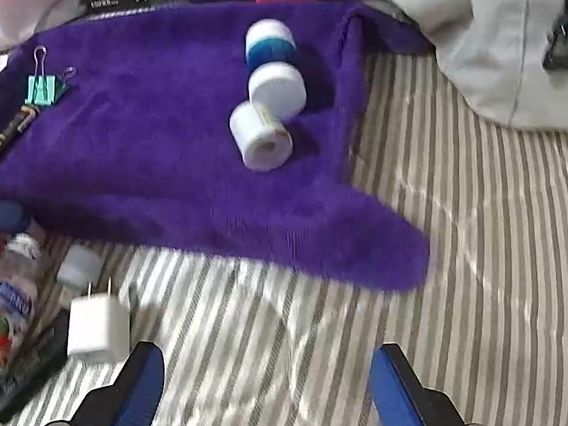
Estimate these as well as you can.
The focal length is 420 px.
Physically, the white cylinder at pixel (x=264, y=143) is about 0.04 m in length.
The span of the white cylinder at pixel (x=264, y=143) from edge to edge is 0.03 m.
